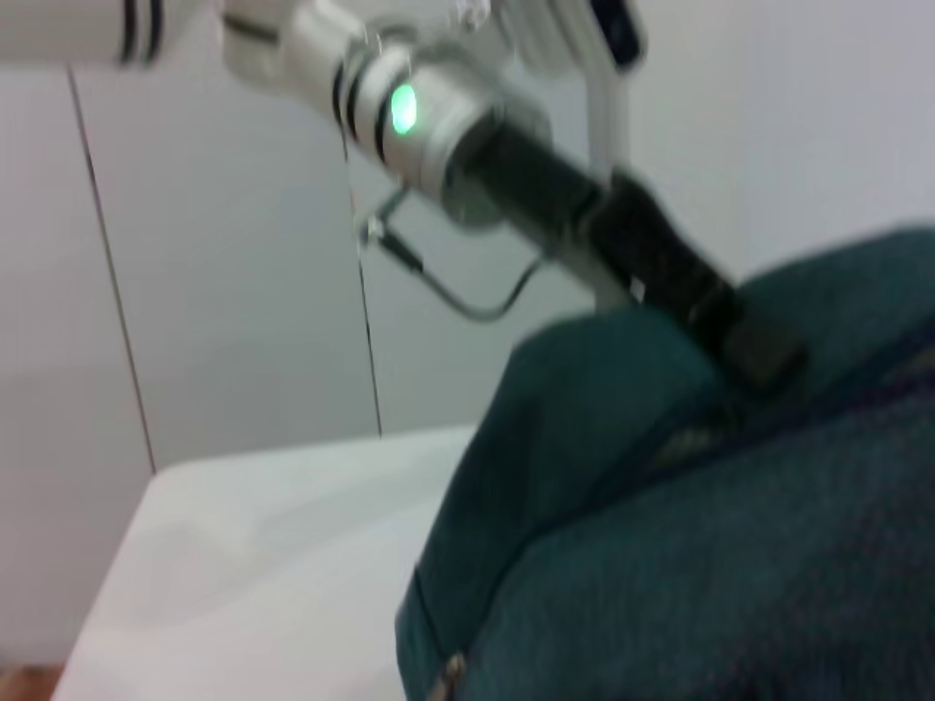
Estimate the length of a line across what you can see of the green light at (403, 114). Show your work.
Actual span ~ 2.4 cm
Edges: (403, 83), (403, 135)
Span in pixels = 135 - 83 = 52 px
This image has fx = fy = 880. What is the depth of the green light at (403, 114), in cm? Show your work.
Depth = focal length * actual span / span in pixels = 880 * 2.4 / 52 = 40.6 cm
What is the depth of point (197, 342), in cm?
131.4
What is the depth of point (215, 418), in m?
1.357
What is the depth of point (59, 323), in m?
1.288
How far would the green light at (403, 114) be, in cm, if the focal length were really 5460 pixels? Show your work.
Depth = focal length * actual span / span in pixels = 5460 * 2.4 / 52 = 252.0 cm
